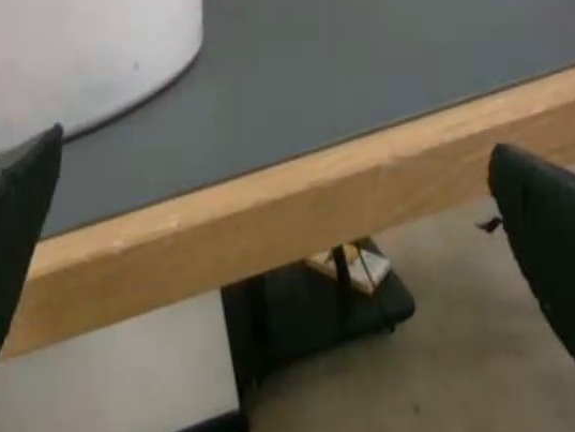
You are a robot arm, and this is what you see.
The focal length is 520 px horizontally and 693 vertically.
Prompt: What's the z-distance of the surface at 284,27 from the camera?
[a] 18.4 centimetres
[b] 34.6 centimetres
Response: [b]

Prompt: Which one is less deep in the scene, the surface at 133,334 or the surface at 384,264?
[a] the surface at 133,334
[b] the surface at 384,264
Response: [a]

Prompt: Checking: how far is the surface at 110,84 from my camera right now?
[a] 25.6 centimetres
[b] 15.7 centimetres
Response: [a]

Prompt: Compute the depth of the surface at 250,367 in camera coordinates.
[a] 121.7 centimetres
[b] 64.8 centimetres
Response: [a]

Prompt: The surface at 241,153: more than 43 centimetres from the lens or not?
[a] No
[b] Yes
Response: [a]

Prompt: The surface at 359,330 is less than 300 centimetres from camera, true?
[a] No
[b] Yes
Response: [b]

